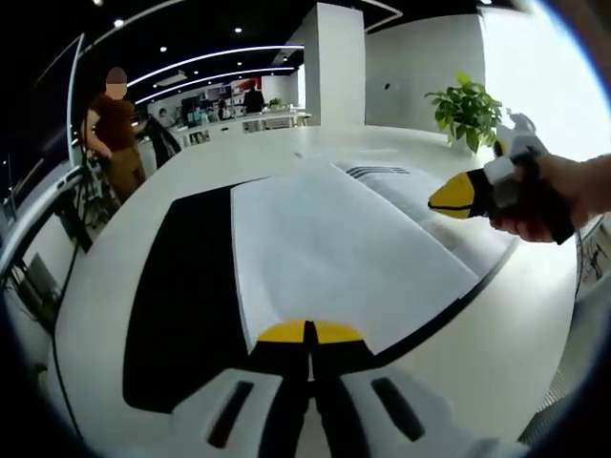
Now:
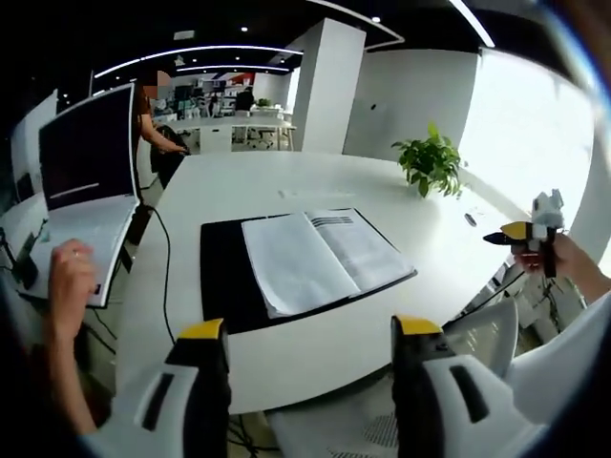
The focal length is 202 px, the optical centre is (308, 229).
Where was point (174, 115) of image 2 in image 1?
[184, 128]
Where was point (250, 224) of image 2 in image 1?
[244, 188]
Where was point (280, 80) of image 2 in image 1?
[287, 80]
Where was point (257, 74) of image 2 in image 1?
[263, 78]
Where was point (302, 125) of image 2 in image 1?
[317, 114]
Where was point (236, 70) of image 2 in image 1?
[241, 76]
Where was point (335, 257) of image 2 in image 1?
[406, 216]
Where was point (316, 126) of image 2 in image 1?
[332, 113]
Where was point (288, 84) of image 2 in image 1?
[296, 82]
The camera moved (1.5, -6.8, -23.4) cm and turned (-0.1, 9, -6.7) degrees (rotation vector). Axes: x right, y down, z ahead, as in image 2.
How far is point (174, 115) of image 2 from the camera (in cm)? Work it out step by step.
Match in image 1: (184, 128)
Lens distortion: too large to triangulate
Depth by eye: about 384.1 cm
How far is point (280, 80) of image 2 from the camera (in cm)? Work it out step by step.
Match in image 1: (287, 80)
Lens distortion: too large to triangulate
Depth by eye: about 547.9 cm
